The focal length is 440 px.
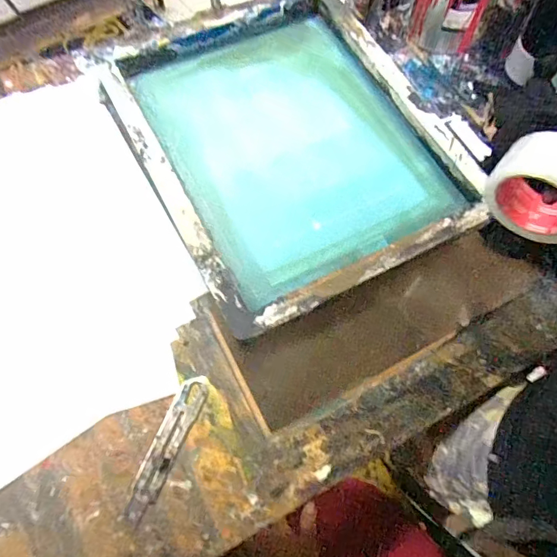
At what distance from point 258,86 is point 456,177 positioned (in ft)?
1.065

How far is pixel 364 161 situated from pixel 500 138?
0.690ft

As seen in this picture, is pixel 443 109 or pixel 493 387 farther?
pixel 443 109

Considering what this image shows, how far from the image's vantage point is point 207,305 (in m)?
0.560

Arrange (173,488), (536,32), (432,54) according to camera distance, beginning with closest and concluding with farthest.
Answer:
(173,488), (536,32), (432,54)

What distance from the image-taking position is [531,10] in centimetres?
65.1

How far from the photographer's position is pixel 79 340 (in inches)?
28.77

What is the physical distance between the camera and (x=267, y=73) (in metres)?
0.683

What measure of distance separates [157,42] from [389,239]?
46.8 centimetres

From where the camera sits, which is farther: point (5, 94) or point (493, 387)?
point (5, 94)

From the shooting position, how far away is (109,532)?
45.4cm

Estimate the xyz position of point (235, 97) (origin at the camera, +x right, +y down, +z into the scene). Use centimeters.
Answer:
(-6.2, -26.7, 65.8)

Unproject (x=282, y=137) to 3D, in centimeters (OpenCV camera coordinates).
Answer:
(0.7, -20.9, 65.2)

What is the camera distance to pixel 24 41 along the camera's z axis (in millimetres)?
1262

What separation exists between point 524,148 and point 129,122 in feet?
1.663

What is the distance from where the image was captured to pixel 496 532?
479 mm

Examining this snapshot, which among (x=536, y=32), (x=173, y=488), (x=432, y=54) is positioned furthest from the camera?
(x=432, y=54)

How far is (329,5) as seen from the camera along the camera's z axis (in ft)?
2.422

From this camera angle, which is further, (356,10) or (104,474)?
(356,10)

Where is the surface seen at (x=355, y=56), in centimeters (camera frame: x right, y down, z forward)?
(12.7, -36.2, 71.5)

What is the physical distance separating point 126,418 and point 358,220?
0.387 meters

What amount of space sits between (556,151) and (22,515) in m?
0.636

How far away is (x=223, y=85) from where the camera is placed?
670 millimetres
